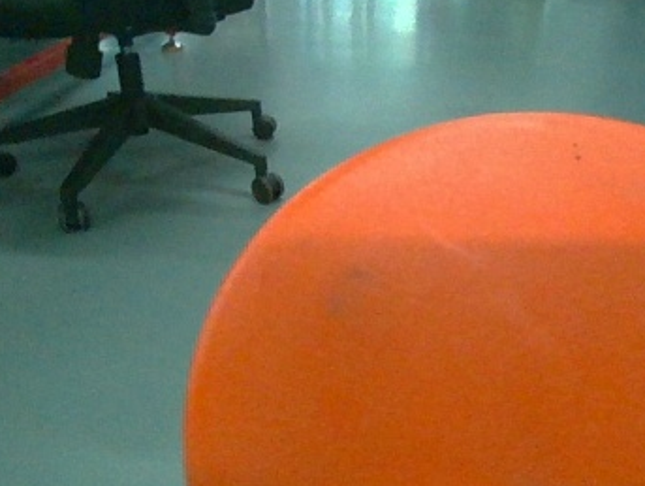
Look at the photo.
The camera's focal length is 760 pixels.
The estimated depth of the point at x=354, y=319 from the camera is 7.4 centimetres.
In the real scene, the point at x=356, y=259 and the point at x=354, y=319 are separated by 0.7 centimetres, point to point.
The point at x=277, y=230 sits 8.3 centimetres from the camera.
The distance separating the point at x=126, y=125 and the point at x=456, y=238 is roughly 162.3 centimetres.
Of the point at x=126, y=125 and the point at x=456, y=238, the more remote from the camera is the point at x=126, y=125.
